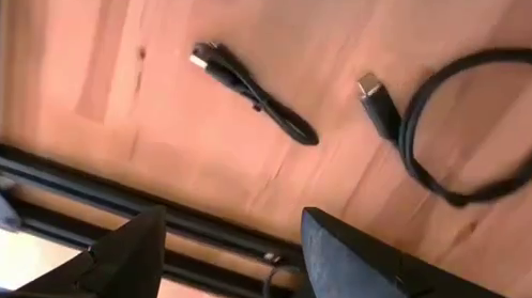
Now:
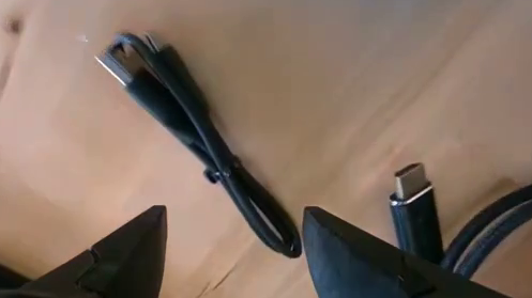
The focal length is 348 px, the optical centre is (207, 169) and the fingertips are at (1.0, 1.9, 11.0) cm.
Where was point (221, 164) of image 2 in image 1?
[261, 98]
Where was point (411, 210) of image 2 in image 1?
[372, 99]
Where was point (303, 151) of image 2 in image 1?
[304, 81]
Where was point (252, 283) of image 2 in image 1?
[296, 169]
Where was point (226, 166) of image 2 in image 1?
[264, 99]
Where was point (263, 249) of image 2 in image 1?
[298, 145]
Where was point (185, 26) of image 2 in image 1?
[228, 28]
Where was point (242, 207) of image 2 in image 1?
[279, 122]
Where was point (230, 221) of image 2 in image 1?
[274, 133]
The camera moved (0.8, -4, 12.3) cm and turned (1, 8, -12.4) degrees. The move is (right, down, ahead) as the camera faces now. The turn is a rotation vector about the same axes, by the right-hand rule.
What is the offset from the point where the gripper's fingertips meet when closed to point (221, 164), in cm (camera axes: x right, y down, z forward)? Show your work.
Match in image 1: (261, 98)
Lens distortion: small
Without the rotation = (261, 98) rotated by (-1, -8, 12.4) degrees = (225, 113)
Shift in y = 113 − 164 = -51 px
Pixels from centre = 113 − 169 = -56 px
Depth = (focal length × move down − pixels from centre × move ahead) ÷ shift = (348 × (-4) − (-56) × 12.3) ÷ (-51) = (-1392 − (-688.8)) ÷ (-51) = -703.2 ÷ (-51) = 13.8 cm
Right of the camera = (x − centre x) × depth ÷ focal length = (221 − 207) × 13.8 ÷ 348 = 0.6 cm
Down from the camera = (y − centre y) × depth ÷ focal length = (164 − 169) × 13.8 ÷ 348 = -0.2 cm
Offset = (right, down, depth) − fingertips = (0.6, -0.2, 13.8) − (1.0, 1.9, 11.0) = (-0.4, -2.1, 2.8) cm
Between the fingers? no
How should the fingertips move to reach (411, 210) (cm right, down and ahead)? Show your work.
Match in image 1: (372, 99)
Lens distortion: small
Without the rotation = (372, 99) rotated by (-1, -8, 12.4) degrees = (325, 139)
Shift in x = 325 − 411 = -86 px
Pixels from centre = 325 − 207 = 118 px
Depth = (focal length × move right − pixels from centre × move ahead) ÷ shift = (348 × 0.8 − 118 × 12.3) ÷ (-86) = (278.4 − 1451.4) ÷ (-86) = -1173 ÷ (-86) = 13.6 cm
Right of the camera = (x − centre x) × depth ÷ focal length = (411 − 207) × 13.6 ÷ 348 = 8.0 cm
Down from the camera = (y − centre y) × depth ÷ focal length = (210 − 169) × 13.6 ÷ 348 = 1.6 cm
Offset = (right, down, depth) − fingertips = (8.0, 1.6, 13.6) − (1.0, 1.9, 11.0) = (7.0, -0.3, 2.6) cm
Between the fingers? no
